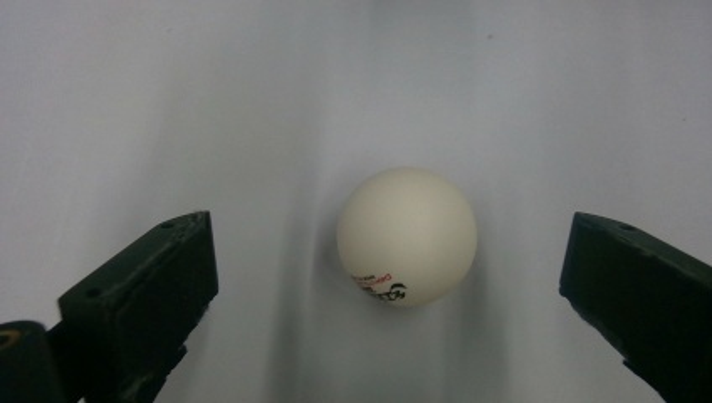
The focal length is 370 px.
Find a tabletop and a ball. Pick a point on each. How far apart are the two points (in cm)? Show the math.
Tabletop: pixel (251, 101), depth ~ 14.8 cm
Ball: pixel (408, 234), depth ~ 9.1 cm
Difference across the image ~ 7.4 cm
Depth difference = 14.8 - 9.1 = 5.7 cm
Distance = sqrt(difference across the image**2 + depth difference**2) = sqrt(7.4**2 + 5.7**2) = 9.3 cm
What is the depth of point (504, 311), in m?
0.121
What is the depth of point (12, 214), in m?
0.142
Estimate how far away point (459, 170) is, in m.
0.135
